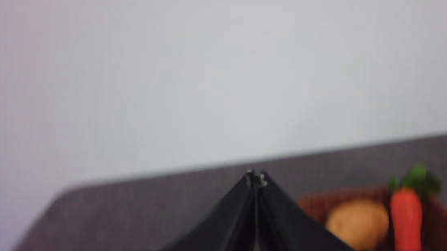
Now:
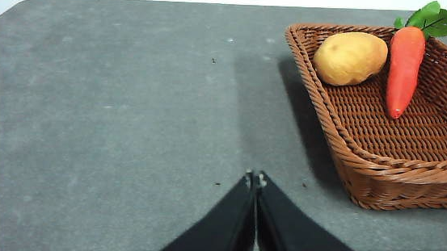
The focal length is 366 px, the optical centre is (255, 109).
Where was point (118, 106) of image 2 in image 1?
out of view
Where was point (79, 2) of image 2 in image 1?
[109, 189]
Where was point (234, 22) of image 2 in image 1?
hidden
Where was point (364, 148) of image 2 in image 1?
out of view
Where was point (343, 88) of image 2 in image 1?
out of view
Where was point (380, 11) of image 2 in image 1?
[378, 145]
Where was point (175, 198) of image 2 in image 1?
out of view
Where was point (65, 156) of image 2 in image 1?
out of view
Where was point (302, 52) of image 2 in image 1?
hidden
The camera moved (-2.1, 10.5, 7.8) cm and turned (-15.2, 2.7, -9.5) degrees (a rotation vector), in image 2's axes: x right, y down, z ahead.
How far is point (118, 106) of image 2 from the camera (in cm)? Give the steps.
In image 1: out of view, so can't triangulate
Depth ≈ 39.1 cm
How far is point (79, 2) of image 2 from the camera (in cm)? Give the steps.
In image 1: (109, 189)
Lens distortion: small
With the camera's turn undone = (109, 189) rotated by (15.2, -2.7, 9.5) degrees = (87, 65)
Parallax in y = 65 − 2 = 63 px
Pixels from centre = 65 − 109 = -44 px
Depth = (focal length × move down − pixels from centre × move ahead) / parallax = (366 × 10.5 − (-44) × 7.8) / 63 = (3843 − (-343.2)) / 63 = 4186.2 / 63 = 66.4 cm
